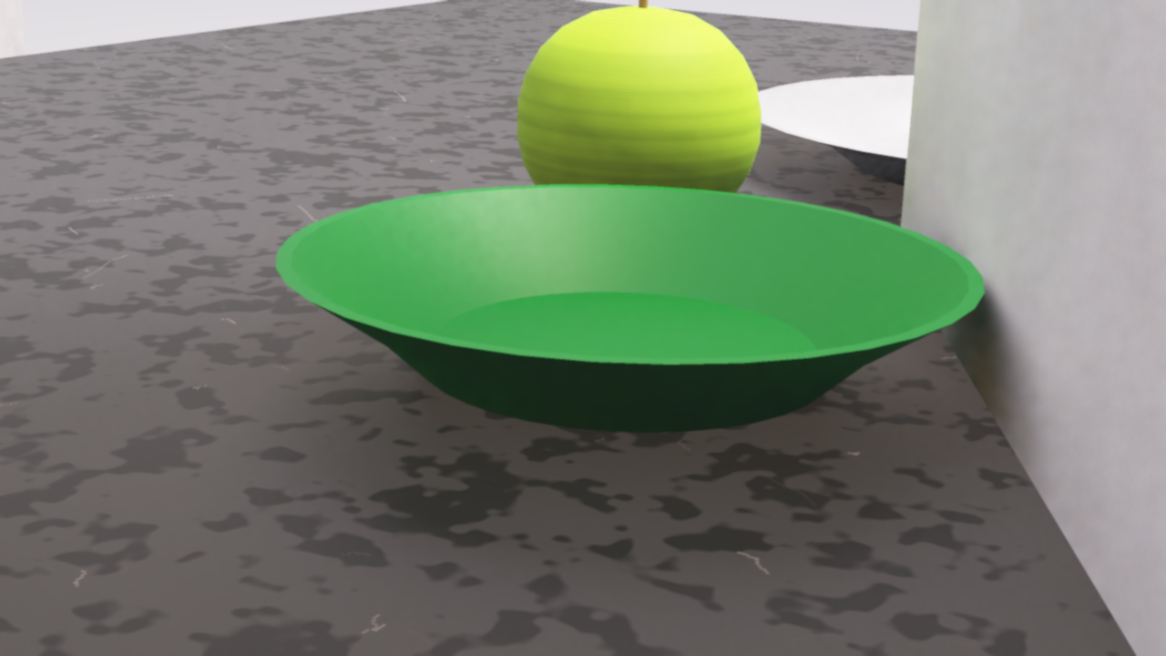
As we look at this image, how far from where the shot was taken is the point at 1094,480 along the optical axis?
25.7 centimetres

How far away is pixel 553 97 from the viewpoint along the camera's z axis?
0.432 meters

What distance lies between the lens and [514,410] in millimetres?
313

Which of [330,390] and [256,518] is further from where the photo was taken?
[330,390]

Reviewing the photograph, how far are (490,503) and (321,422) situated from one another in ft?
0.160

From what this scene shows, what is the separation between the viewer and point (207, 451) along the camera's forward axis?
0.297m

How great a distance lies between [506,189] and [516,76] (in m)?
0.335

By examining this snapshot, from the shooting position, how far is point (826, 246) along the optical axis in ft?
1.261

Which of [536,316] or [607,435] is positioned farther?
[536,316]

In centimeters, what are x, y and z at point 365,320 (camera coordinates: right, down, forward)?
(-3.8, -0.1, 29.8)

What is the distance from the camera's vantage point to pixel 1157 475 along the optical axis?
227 millimetres

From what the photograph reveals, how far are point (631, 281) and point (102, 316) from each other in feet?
0.387

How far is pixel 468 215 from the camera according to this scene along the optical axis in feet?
1.298

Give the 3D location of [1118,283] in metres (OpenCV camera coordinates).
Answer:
(0.078, -0.006, 0.248)

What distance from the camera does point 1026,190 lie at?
0.307m

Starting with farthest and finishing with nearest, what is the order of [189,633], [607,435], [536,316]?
[536,316], [607,435], [189,633]

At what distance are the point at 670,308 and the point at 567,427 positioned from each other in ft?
0.235
